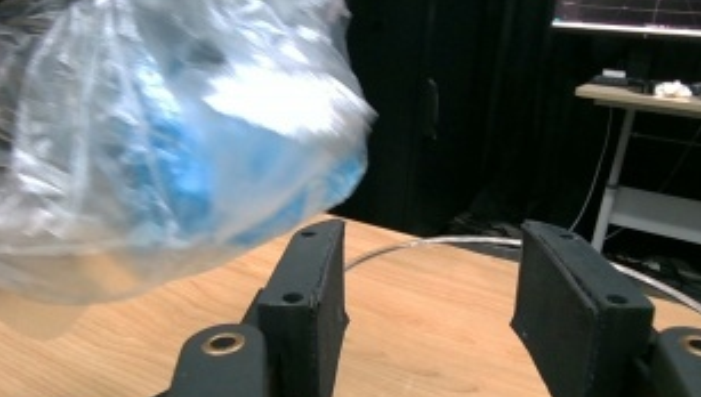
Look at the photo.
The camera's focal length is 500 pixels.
Assess if pixel (450, 80) is at a larger distance from the camera than pixel (603, 368). -> Yes
distance from camera to pixel (658, 67) (feet)? -> 5.4 feet
Guess how far pixel (533, 71) is from the lens. (in feet) -> 6.5 feet
Quick sanity check: pixel (469, 83) more than 10 feet out from the camera? -> No
